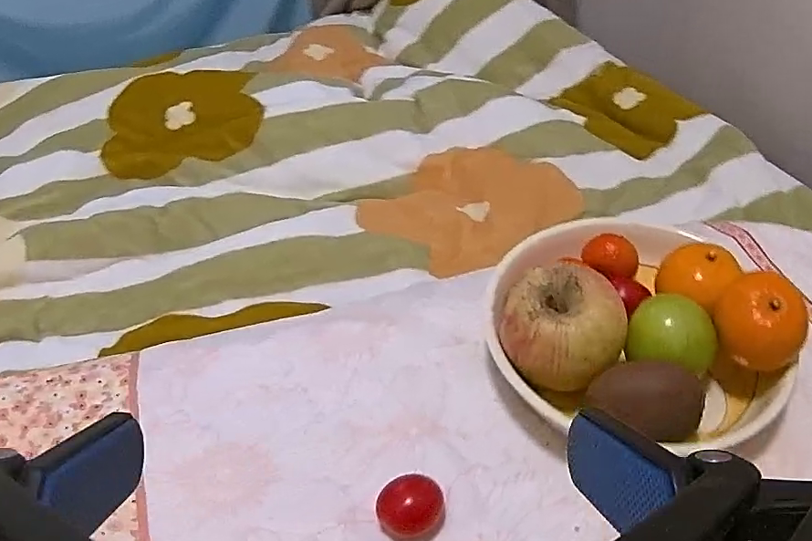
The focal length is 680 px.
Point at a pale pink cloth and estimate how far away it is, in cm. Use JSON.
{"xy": [275, 406], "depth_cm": 40.3}
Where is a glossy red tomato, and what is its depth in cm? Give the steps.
Pixel: (410, 505)
Opposite edges: (375, 509), (446, 509)
Size in pixels = 446 - 375 = 71 px
Actual size ≈ 3.5 cm
Distance = focal length · actual size / size in pixels = 680 · 3.5 / 71 = 33.5 cm
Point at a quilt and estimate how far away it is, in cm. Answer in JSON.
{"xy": [184, 196], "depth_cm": 89.8}
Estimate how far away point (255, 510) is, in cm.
34.7
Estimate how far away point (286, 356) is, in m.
0.43
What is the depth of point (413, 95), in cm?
100.4
